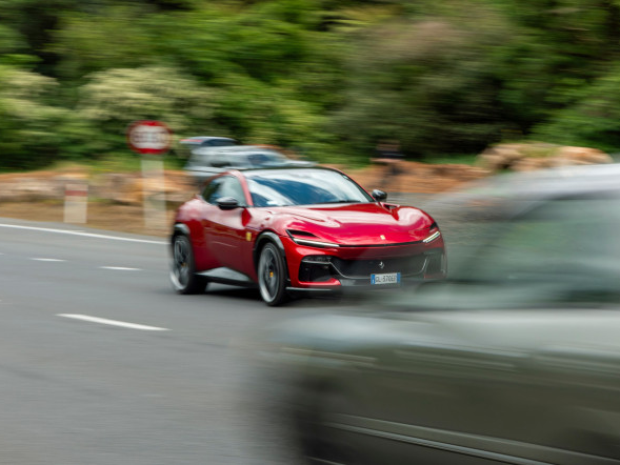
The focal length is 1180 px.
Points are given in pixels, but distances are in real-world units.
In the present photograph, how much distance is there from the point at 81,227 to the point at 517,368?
21989 millimetres

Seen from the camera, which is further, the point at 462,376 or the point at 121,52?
the point at 121,52

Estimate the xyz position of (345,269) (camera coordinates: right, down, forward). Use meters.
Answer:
(0.35, 0.36, 11.46)

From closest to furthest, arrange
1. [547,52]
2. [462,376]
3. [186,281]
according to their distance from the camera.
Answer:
[462,376], [186,281], [547,52]

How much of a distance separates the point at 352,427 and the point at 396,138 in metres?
24.7

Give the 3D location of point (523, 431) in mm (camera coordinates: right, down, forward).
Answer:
(658, 614, 3649)

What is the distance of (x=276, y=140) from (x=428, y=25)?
1030cm

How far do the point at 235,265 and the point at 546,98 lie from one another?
15.5 m

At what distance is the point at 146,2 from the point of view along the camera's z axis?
45.3 meters

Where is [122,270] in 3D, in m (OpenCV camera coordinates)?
(-2.61, 0.54, 16.45)

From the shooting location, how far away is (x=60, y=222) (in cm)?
2668

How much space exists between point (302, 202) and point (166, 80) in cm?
2706

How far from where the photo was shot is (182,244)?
45.8 ft

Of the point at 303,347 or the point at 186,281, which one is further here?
the point at 186,281

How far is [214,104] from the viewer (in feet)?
128

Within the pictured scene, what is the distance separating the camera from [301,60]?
42.2 meters

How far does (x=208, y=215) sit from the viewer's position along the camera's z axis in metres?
13.4

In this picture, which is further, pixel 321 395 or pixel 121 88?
pixel 121 88

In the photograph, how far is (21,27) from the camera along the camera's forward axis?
45.4 m

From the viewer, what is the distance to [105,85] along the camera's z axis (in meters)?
38.6

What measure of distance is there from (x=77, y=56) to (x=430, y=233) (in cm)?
3283

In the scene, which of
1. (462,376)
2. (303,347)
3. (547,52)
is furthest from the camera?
(547,52)

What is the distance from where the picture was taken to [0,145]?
124 feet
